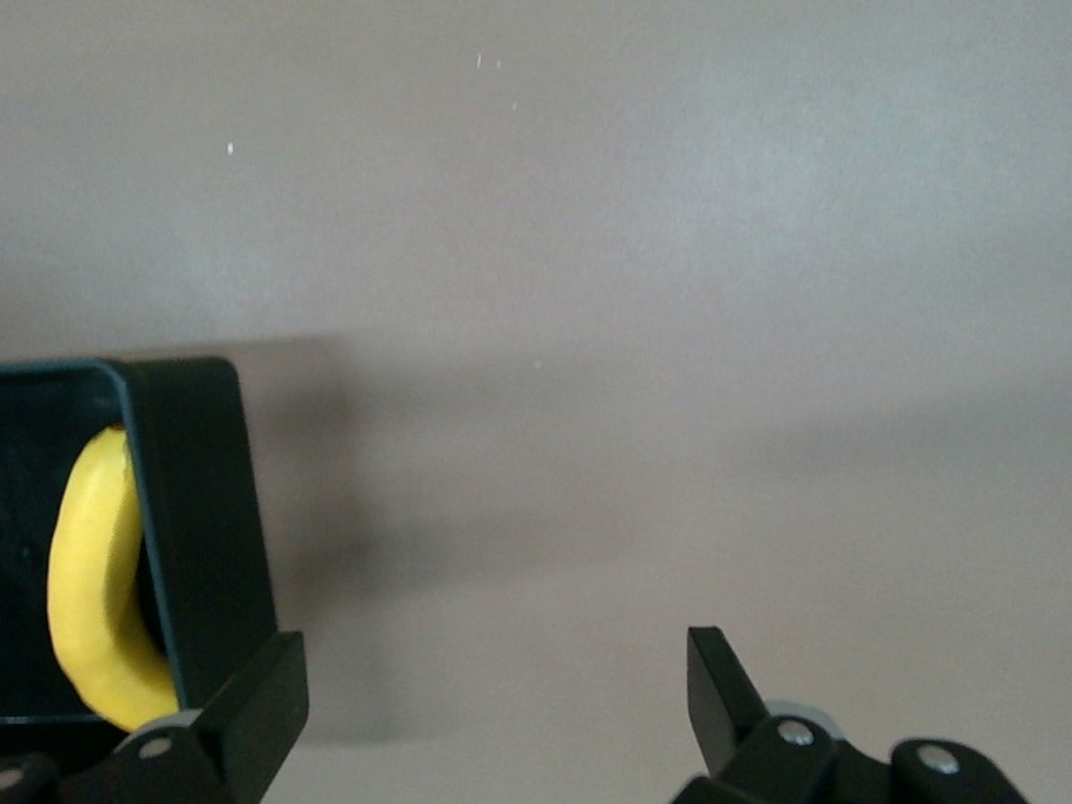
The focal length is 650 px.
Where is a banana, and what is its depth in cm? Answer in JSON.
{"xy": [109, 657], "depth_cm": 35.8}
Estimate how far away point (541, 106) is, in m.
0.320
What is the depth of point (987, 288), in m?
0.320
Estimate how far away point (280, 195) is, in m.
0.338
